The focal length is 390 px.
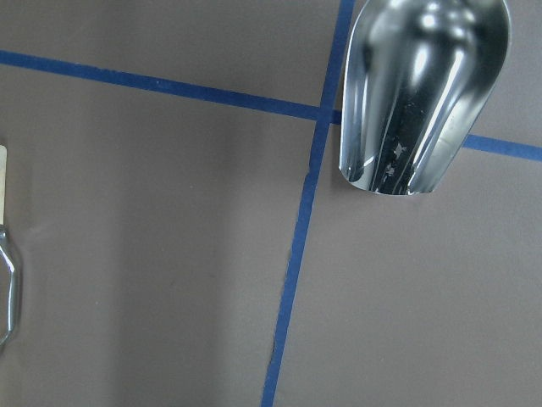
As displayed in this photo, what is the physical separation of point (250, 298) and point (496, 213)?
20.0cm

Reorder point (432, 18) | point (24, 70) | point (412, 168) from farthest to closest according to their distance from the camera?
point (24, 70) > point (412, 168) > point (432, 18)

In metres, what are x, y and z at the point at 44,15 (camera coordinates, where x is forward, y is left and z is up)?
(0.287, 0.168, 0.137)

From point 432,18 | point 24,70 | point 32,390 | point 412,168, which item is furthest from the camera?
point 32,390

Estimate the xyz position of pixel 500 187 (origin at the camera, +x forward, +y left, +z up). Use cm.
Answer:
(29.1, -17.0, 1.1)

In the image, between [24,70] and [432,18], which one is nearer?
[432,18]

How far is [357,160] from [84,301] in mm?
244

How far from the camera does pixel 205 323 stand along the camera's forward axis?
0.318 metres

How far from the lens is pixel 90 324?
322 millimetres

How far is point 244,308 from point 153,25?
0.225 meters

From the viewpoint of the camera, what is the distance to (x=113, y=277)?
1.034ft

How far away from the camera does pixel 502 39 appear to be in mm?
240

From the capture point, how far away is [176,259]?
0.311 m

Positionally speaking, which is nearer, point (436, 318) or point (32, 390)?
point (436, 318)

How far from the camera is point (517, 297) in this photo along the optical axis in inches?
11.92

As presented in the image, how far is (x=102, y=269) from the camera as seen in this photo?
314 mm

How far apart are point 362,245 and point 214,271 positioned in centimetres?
11.7

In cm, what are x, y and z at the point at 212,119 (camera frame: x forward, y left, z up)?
(29.3, 4.5, 6.2)

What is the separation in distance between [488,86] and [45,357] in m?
0.395

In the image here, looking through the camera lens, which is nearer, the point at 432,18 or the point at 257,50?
the point at 432,18

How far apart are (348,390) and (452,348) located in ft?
0.295

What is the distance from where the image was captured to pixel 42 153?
302mm

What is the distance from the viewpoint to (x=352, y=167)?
0.911 feet
